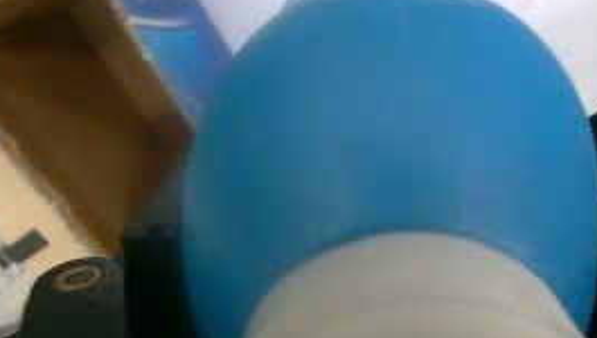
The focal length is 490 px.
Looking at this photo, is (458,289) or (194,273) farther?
(194,273)

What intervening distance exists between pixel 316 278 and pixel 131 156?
0.33m

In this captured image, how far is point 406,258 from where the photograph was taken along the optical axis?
67 millimetres

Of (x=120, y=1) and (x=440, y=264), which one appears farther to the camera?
(x=120, y=1)

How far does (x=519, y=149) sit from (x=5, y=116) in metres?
0.27

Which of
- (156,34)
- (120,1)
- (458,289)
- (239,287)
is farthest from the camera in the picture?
(156,34)

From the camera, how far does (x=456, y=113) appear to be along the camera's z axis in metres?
0.08

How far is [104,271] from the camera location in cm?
8.4

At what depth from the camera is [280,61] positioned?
83 millimetres

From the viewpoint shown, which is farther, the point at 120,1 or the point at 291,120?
the point at 120,1

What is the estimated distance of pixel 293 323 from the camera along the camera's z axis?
0.203ft

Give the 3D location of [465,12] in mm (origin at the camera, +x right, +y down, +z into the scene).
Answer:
(29, -27, 83)

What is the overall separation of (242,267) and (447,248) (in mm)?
33

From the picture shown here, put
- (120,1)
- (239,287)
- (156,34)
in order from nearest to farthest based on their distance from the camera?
(239,287) → (120,1) → (156,34)

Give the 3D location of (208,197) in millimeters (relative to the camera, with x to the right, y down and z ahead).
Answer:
(-16, 5, 87)

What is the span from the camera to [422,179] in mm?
75

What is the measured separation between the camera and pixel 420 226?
0.244 ft

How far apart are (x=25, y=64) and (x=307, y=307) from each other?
306 millimetres

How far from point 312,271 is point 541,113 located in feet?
0.15

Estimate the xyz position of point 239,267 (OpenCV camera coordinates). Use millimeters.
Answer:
(-10, 16, 82)

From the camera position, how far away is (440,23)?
3.21 inches

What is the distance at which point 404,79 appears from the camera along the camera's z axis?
78 millimetres
